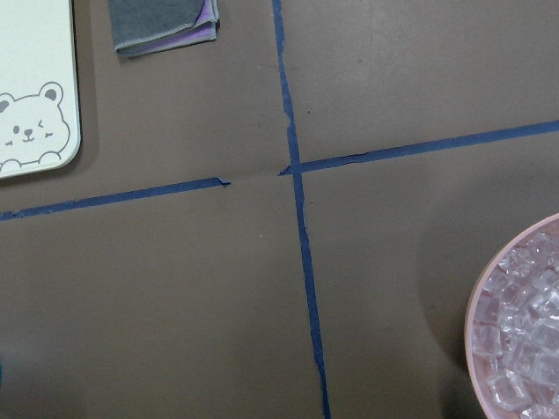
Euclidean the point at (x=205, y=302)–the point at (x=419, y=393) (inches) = 9.0
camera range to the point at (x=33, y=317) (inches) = 18.6
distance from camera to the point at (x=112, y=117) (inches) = 18.7
